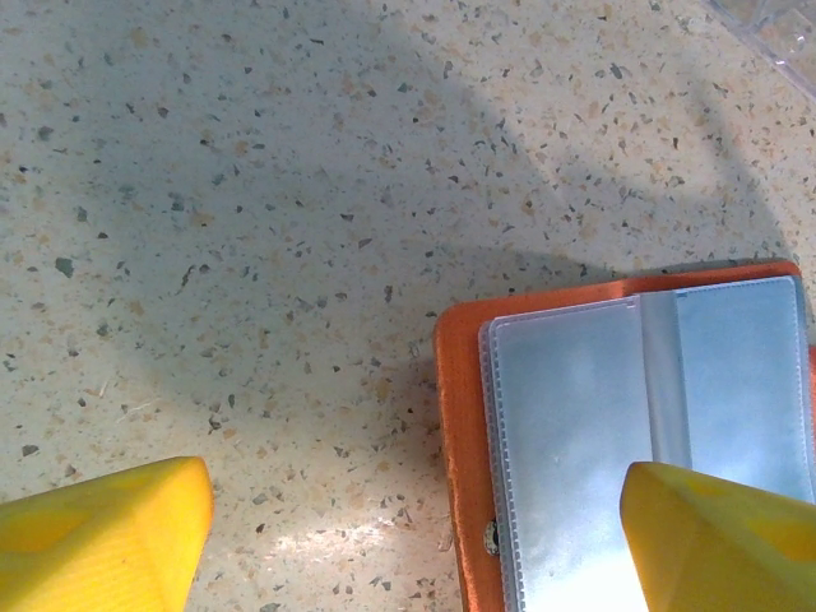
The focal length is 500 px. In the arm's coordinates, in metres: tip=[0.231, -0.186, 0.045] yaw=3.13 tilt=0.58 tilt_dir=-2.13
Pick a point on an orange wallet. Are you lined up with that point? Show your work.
Orange wallet: pixel (457, 369)
Spot straight below the gripper: (370, 442)
Offset right in the picture ≈ 0.016 m
Offset up in the picture ≈ 0.020 m
Picture right, in the arm's axes = (cos(yaw), sin(yaw)) = (cos(3.13), sin(3.13)) = (-1.000, 0.012)
Picture up, in the arm's axes = (-sin(yaw), cos(yaw)) = (-0.012, -1.000)
Move = offset right × picture right + offset up × picture up = 0.016 × (-1.000, 0.012) + 0.020 × (-0.012, -1.000) = (-0.016, -0.020) m
Goal = tip + move = (0.231, -0.186) + (-0.016, -0.020) = (0.215, -0.206) m
Distance to move = √((-0.016)² + (-0.020)²) = 0.026 m
Lined up (within 0.02 m)? 0.026 ≥ 0.02, so no
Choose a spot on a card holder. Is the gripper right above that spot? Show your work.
Card holder: pixel (686, 376)
Spot straight below the gripper: (370, 442)
Offset right in the picture ≈ 0.089 m
Offset up in the picture ≈ 0.015 m
Picture right, in the arm's axes = (cos(yaw), sin(yaw)) = (cos(3.13), sin(3.13)) = (-1.000, 0.012)
Picture up, in the arm's axes = (-sin(yaw), cos(yaw)) = (-0.012, -1.000)
Move = offset right × picture right + offset up × picture up = 0.089 × (-1.000, 0.012) + 0.015 × (-0.012, -1.000) = (-0.089, -0.014) m
Goal = tip + move = (0.231, -0.186) + (-0.089, -0.014) = (0.142, -0.200) m
Distance to move = √((-0.089)² + (-0.014)²) = 0.090 m
Lined up (within 0.02 m)? 0.090 ≥ 0.02, so no
